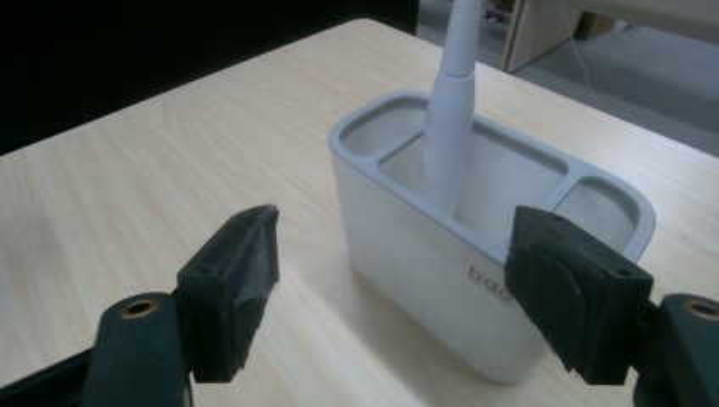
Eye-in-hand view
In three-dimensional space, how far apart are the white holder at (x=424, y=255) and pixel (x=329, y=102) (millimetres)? 291 millimetres
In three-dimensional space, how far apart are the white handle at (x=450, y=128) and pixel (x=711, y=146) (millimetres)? 1695 millimetres
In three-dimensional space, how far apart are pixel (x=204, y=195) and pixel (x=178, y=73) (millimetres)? 296 millimetres
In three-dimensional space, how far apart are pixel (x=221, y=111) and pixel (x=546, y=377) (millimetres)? 402 millimetres
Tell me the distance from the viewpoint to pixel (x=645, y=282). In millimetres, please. 64 millimetres
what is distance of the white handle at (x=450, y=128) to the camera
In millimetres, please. 178 millimetres
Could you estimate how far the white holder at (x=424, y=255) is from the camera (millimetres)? 181 millimetres
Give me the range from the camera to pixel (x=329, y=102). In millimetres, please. 427 millimetres
